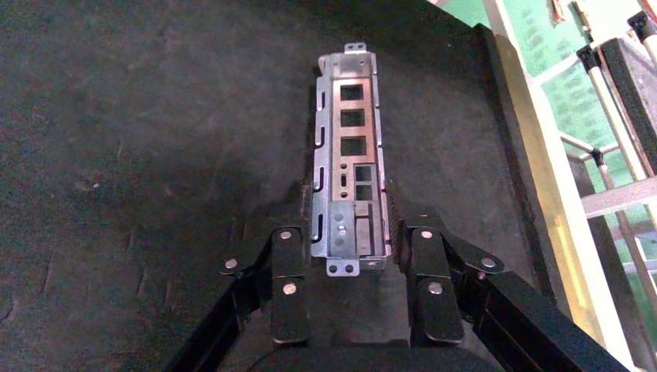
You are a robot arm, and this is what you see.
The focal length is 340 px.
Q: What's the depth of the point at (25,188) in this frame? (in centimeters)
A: about 11.7cm
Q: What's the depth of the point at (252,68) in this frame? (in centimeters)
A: about 18.4cm
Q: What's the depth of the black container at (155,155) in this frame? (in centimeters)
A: about 14.3cm
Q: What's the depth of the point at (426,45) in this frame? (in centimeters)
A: about 29.2cm
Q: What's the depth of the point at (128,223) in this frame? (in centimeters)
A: about 13.1cm
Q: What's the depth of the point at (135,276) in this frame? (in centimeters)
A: about 12.7cm
